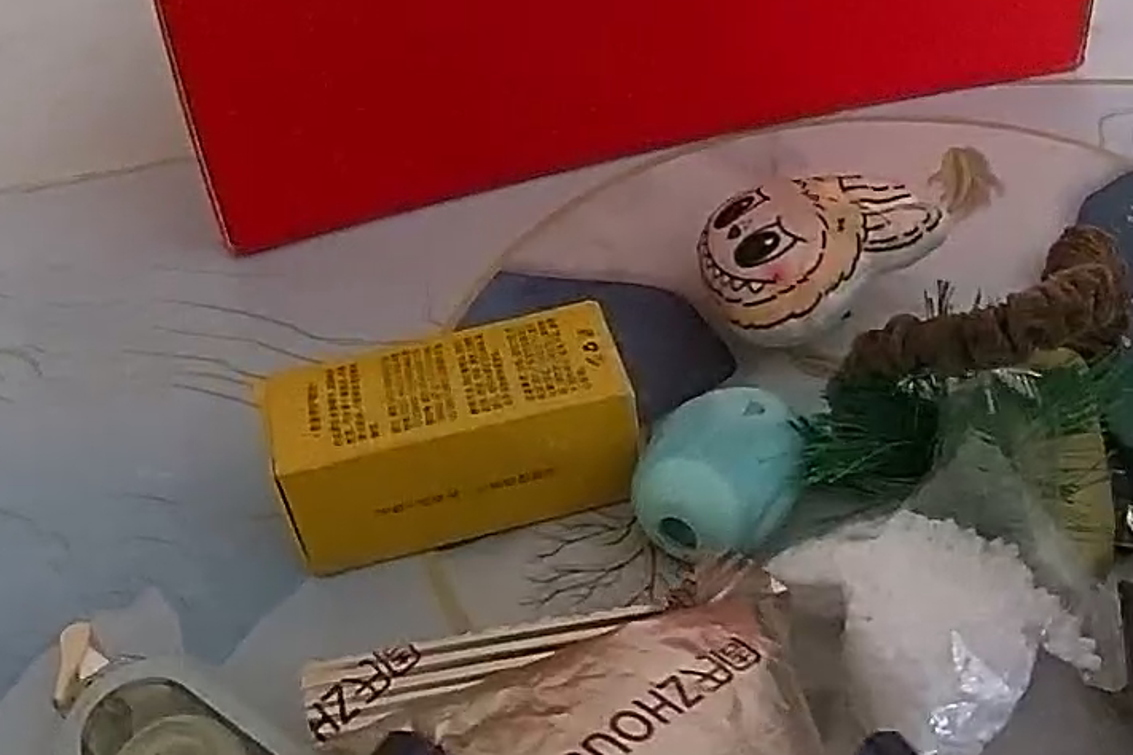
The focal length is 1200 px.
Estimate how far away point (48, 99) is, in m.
0.409
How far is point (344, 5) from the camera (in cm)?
27.4
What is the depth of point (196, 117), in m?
0.283
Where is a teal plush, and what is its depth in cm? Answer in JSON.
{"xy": [714, 486], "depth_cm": 22.2}
